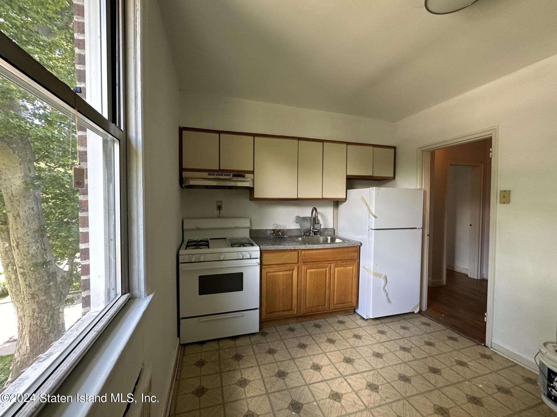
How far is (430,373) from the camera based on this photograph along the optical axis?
180 centimetres

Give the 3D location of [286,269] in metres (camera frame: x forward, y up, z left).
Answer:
(2.45, -0.68, -0.08)

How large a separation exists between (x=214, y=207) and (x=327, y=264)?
154cm

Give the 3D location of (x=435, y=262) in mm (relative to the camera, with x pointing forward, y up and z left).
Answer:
(3715, -903, -2625)

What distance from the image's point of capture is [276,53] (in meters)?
1.78

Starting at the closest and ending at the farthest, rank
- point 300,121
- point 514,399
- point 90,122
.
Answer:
point 90,122
point 514,399
point 300,121

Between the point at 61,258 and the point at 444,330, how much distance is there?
323 cm

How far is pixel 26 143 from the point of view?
0.49 metres

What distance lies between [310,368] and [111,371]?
1659 mm

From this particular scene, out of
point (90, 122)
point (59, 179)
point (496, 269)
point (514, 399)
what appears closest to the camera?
point (59, 179)

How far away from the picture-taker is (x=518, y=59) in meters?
1.79

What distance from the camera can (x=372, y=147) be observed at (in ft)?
10.0

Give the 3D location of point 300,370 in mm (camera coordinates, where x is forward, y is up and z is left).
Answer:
(1808, -1328, -176)

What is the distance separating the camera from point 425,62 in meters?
1.86

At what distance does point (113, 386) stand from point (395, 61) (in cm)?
259

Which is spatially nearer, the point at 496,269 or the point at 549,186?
the point at 549,186

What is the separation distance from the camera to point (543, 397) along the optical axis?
1510 mm

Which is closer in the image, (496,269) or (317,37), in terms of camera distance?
(317,37)

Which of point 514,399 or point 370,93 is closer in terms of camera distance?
point 514,399

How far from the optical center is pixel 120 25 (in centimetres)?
97

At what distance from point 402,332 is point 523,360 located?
0.90 meters

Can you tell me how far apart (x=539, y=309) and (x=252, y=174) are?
9.24ft

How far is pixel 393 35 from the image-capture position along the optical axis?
1.56 m
